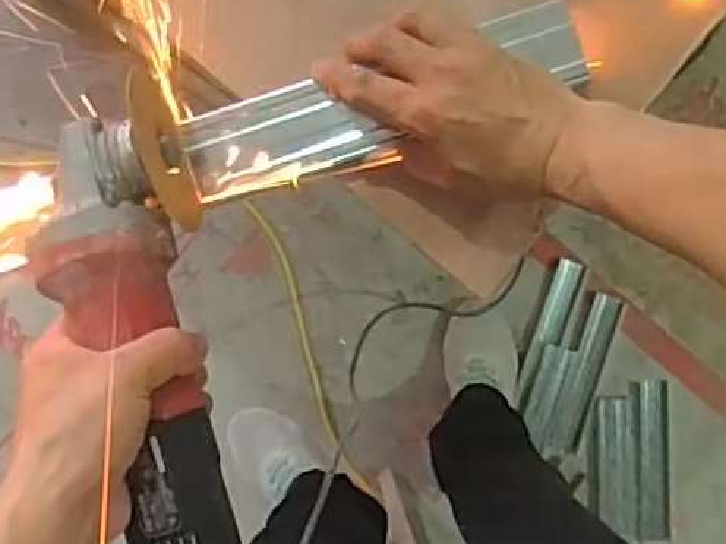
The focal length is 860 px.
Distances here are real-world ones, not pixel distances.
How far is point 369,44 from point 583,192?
142 mm

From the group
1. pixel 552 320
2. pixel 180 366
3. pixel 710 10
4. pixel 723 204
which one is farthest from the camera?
pixel 552 320

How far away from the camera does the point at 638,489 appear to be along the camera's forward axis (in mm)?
1256

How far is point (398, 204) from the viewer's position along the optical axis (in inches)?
20.07

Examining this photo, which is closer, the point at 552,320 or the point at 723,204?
the point at 723,204

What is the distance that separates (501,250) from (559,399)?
0.777 metres

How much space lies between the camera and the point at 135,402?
41.8 centimetres

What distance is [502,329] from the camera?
1.230 m

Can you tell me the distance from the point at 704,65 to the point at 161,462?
102.7 cm

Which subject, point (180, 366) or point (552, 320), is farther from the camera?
point (552, 320)

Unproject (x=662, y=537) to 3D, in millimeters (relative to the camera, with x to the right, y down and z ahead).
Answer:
(432, 381, 1265)

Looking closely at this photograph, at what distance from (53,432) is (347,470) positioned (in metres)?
0.896

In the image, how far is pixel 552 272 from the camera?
122.7cm

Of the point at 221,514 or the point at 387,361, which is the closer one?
the point at 221,514

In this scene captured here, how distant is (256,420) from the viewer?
49.28 inches

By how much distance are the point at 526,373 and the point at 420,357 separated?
152mm

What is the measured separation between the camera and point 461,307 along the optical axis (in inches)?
48.09

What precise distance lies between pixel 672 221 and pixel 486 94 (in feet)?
0.397

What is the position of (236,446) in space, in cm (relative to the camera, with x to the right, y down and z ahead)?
(-18.5, 25.3, 127.4)

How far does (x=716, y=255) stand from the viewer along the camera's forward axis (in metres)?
0.362

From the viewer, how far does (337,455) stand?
4.140ft

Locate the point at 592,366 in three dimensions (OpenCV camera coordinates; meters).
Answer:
(0.328, 0.133, 1.235)

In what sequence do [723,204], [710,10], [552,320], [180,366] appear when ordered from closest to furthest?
[723,204], [180,366], [710,10], [552,320]
